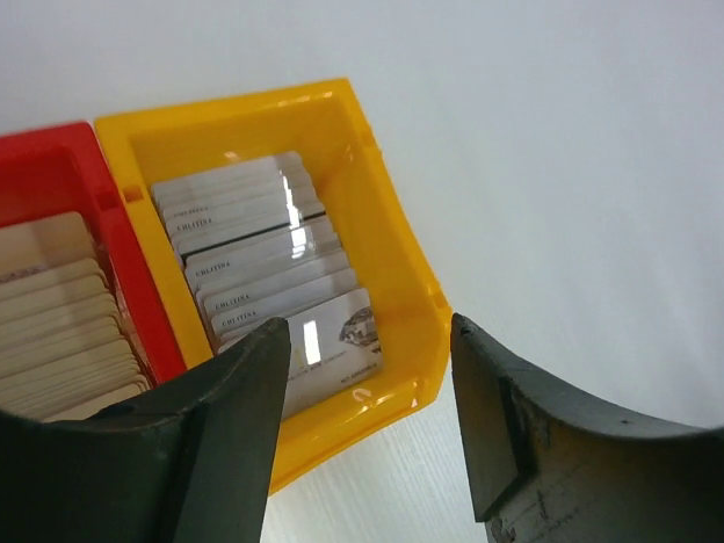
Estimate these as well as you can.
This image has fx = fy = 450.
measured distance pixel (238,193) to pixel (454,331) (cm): 16.1
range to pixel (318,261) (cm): 26.1
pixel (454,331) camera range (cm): 14.0
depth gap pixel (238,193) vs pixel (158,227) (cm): 7.2
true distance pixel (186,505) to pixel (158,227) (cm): 13.6
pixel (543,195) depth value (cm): 37.1
